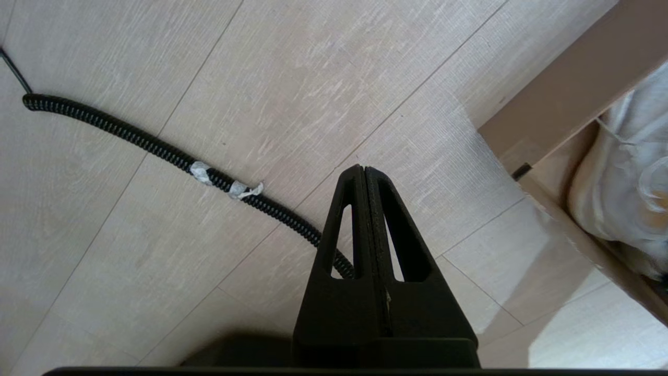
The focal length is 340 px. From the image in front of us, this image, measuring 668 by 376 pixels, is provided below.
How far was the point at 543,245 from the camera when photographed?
45.7 centimetres

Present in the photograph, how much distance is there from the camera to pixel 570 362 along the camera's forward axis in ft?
1.770

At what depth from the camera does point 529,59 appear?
359mm

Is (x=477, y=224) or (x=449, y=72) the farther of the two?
(x=477, y=224)

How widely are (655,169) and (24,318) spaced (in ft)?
3.456

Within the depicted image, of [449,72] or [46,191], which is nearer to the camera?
[449,72]

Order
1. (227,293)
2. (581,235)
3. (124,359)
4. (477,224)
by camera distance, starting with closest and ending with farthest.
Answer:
1. (581,235)
2. (477,224)
3. (227,293)
4. (124,359)

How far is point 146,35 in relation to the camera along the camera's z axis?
40.1 centimetres

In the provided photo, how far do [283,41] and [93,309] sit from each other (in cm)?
63.5

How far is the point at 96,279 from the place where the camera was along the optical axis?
0.612 meters

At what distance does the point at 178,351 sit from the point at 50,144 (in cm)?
44.8

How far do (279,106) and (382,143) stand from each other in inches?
5.33

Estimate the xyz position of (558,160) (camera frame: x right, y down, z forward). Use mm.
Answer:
(253, -34, 372)

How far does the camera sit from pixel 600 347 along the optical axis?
0.515 m

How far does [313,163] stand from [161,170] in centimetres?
22.5

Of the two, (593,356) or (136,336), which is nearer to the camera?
(593,356)

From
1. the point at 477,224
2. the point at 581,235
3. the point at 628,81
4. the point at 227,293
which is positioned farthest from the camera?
the point at 227,293

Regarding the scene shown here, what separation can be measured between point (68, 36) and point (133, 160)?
0.546ft

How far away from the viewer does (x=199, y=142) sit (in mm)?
457

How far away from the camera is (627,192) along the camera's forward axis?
0.319 metres

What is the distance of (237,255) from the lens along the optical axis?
0.539 meters

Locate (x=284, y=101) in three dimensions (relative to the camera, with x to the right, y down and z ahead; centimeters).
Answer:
(-5.8, -11.0, 41.6)

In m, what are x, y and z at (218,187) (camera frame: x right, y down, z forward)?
(-0.156, -0.005, 0.464)
